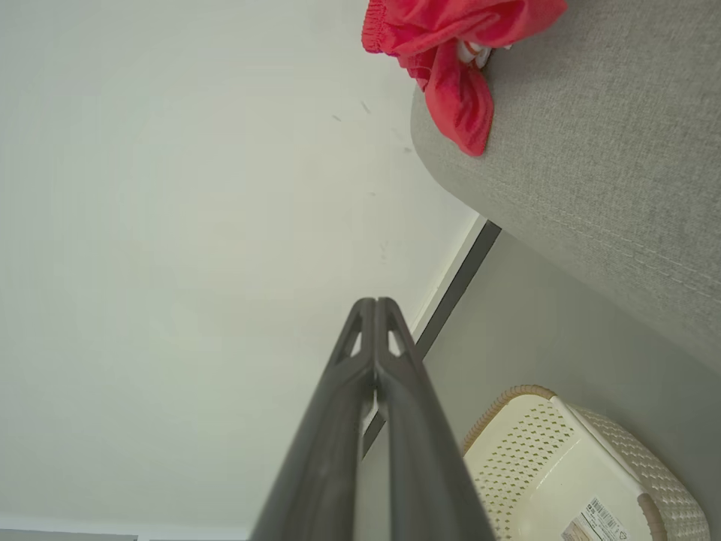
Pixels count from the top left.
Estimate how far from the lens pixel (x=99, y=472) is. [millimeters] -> 841 millimeters
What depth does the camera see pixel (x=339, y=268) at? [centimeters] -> 70.2 centimeters
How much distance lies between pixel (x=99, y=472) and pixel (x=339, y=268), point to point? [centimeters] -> 76.0 centimeters
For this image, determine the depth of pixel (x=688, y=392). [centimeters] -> 35.9 centimeters
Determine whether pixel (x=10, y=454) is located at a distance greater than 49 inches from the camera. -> No
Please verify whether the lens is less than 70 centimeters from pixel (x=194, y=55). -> Yes
